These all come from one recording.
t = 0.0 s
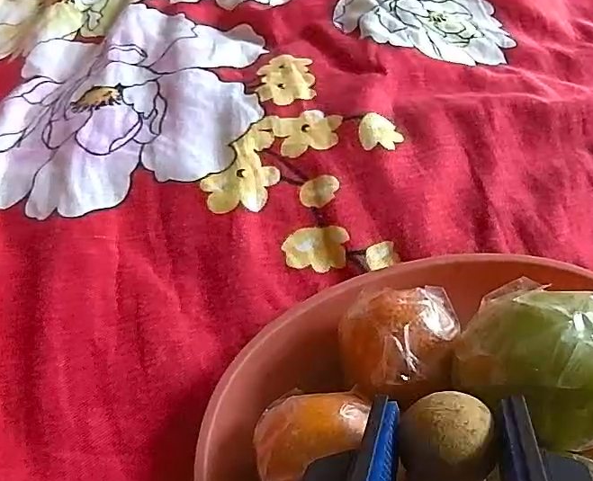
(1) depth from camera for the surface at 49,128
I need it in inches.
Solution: 9.3
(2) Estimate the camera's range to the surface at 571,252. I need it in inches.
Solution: 7.5
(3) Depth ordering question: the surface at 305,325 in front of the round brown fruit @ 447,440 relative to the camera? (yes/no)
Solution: no
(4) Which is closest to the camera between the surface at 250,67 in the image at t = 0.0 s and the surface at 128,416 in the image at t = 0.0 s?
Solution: surface at 128,416 in the image at t = 0.0 s
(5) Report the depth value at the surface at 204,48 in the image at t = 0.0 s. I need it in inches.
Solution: 10.8
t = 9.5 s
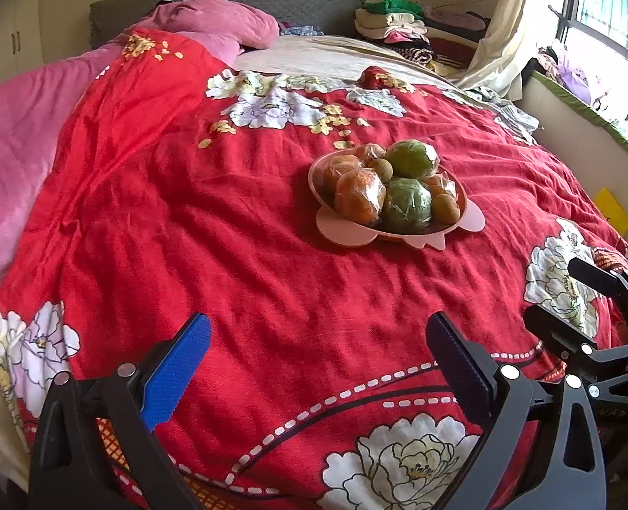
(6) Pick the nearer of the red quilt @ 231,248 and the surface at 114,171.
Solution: red quilt @ 231,248
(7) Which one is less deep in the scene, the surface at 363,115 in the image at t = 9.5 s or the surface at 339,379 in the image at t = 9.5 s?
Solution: surface at 339,379 in the image at t = 9.5 s
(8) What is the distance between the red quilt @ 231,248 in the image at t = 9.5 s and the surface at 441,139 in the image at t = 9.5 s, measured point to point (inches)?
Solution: 12.2
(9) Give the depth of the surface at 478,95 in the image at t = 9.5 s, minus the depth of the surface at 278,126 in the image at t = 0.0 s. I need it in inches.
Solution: 38.5
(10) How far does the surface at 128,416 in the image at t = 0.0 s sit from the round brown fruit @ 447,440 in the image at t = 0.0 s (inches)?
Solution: 3.8
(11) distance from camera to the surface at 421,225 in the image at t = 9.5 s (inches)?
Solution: 7.8
